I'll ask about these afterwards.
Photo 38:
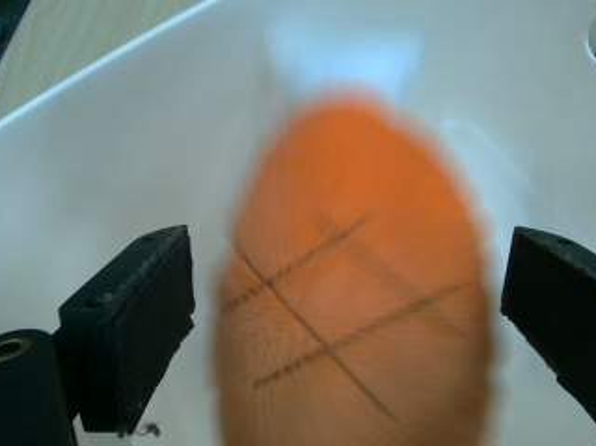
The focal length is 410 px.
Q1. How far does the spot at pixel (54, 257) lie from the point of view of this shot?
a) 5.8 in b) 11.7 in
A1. a

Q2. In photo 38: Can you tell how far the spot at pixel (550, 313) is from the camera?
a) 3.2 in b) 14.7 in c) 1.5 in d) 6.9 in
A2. a

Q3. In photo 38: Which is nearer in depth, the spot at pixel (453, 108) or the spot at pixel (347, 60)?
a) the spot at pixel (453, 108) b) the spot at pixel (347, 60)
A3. b

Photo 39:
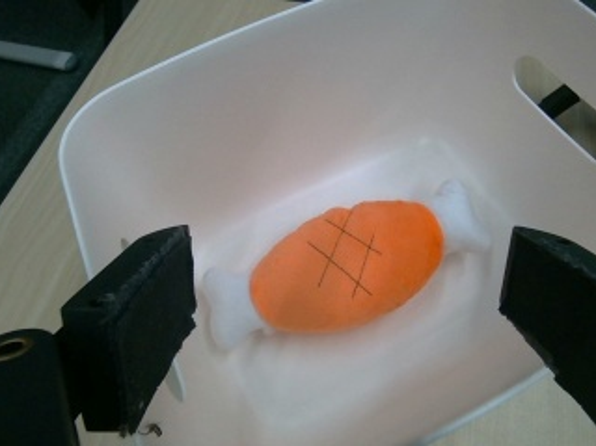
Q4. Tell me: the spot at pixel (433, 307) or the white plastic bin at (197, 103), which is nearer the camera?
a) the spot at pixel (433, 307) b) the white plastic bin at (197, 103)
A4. b

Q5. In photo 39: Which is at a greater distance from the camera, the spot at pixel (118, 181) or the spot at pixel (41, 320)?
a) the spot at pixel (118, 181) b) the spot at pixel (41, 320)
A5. b

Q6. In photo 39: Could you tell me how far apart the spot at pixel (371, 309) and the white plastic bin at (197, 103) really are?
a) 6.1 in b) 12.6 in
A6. a

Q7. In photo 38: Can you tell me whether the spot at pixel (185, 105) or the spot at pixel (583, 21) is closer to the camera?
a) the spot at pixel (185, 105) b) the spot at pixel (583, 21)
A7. a

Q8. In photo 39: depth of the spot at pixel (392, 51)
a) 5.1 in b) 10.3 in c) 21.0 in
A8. b

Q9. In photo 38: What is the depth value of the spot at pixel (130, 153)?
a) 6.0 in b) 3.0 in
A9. a

